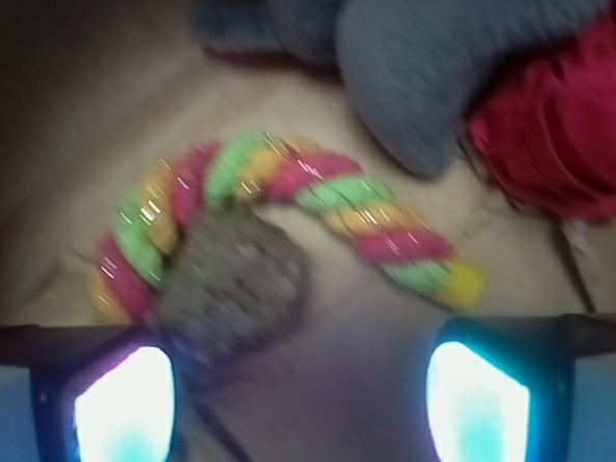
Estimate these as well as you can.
Find the depth of the grey plush toy at [433, 67]. [centimetres] A rough figure will do. Digits only. 6
Say which is more distant from the camera: the spot at pixel [383, 45] or the spot at pixel [3, 204]. spot at pixel [3, 204]
Let me know the depth of the rock at [236, 291]. [centimetres] A rough figure will do. Digits only. 8
How far away from the viewer does the spot at pixel [287, 93] sit in centimetres? A rough figure will do. Digits only. 10
What's the camera depth reading for the spot at pixel [132, 257] in centimetres? A rough figure will do. Digits only. 8
